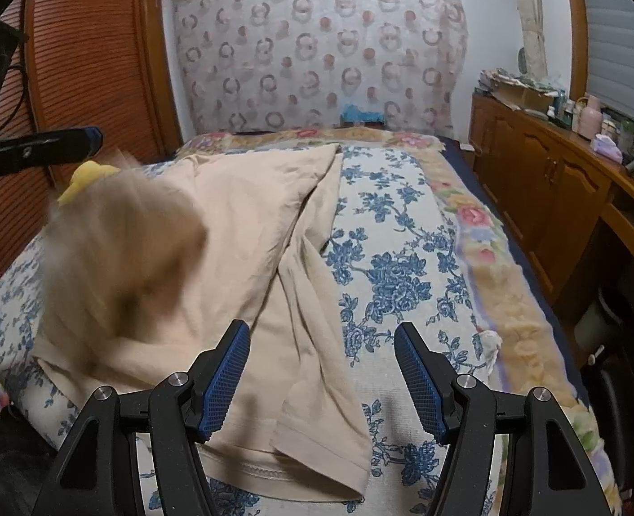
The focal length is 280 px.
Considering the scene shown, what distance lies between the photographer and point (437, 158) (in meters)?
1.099

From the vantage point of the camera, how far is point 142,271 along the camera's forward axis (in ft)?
0.577

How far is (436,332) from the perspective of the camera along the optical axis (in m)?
0.161

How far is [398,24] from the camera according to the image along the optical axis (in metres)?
1.394

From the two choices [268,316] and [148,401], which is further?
[268,316]

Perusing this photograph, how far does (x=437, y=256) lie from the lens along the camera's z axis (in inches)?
8.37

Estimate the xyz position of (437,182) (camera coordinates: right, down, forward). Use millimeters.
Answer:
(428, -266, 895)

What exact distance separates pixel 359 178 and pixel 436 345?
9.25 inches

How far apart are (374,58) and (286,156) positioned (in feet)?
6.173

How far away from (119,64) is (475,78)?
233.8 centimetres

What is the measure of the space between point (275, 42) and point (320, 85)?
1.662 feet

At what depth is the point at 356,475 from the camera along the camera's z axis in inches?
3.71

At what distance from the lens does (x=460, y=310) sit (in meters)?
0.170

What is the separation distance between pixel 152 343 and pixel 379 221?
0.218m

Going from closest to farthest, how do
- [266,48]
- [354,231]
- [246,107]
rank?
[354,231], [266,48], [246,107]

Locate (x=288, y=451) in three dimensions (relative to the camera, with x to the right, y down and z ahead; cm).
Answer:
(-1.3, 8.8, 10.3)

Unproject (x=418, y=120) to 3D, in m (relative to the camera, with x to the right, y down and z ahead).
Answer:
(0.774, -1.052, 1.844)

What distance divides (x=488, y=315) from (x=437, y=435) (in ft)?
1.648

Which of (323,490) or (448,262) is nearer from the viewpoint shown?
(323,490)

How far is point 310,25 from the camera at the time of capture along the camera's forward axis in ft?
4.945

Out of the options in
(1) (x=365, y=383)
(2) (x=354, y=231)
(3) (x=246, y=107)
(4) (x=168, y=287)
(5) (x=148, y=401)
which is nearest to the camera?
(5) (x=148, y=401)

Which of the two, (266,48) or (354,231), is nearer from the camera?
(354,231)

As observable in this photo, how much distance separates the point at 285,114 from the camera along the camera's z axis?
78.59 inches
